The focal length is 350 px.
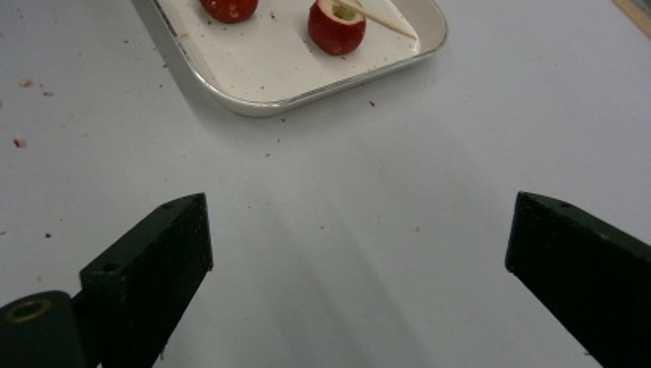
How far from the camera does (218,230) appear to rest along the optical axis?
0.14 m

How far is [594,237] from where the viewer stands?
68 millimetres

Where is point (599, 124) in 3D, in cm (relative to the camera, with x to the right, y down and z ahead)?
(18.6, -4.1, 23.2)

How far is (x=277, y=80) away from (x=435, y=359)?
0.476 feet

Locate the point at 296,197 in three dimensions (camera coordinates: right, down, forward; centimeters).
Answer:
(-1.3, 0.6, 15.3)

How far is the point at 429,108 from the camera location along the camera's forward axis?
7.73 inches

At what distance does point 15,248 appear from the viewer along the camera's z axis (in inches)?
4.62

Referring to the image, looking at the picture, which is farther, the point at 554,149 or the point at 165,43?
the point at 554,149

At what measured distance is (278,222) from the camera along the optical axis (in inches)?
5.74

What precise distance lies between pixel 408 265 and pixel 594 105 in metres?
0.20

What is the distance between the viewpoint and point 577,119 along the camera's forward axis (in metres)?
0.23

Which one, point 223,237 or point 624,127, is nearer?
point 223,237

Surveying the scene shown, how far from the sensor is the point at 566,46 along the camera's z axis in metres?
0.26

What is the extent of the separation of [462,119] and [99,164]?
0.602 ft

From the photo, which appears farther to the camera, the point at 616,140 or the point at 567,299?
the point at 616,140

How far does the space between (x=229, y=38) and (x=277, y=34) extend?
0.084ft

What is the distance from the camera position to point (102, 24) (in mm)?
162

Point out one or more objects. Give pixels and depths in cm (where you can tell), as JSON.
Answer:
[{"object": "skewer", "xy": [372, 16]}, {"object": "fruit", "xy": [338, 26], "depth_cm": 17.2}]
